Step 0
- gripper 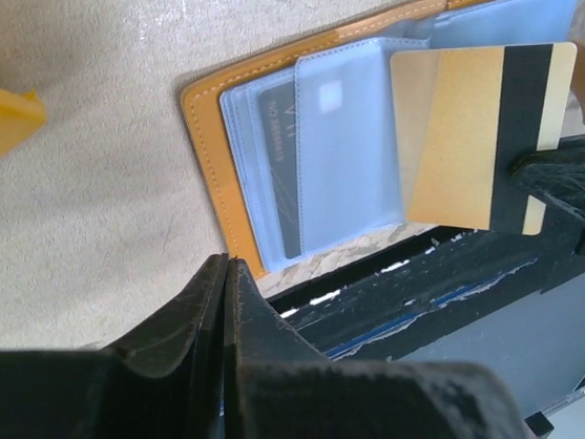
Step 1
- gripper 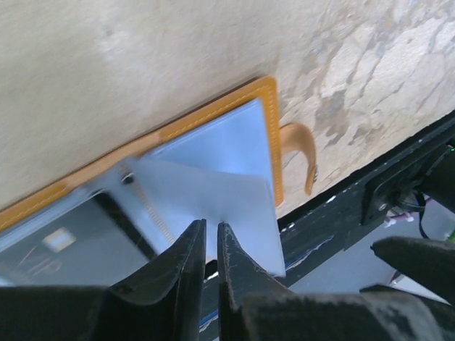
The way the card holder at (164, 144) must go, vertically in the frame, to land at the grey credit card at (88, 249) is down.
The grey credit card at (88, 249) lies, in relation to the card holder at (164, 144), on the left side of it in the image.
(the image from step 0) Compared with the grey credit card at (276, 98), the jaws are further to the left in the image.
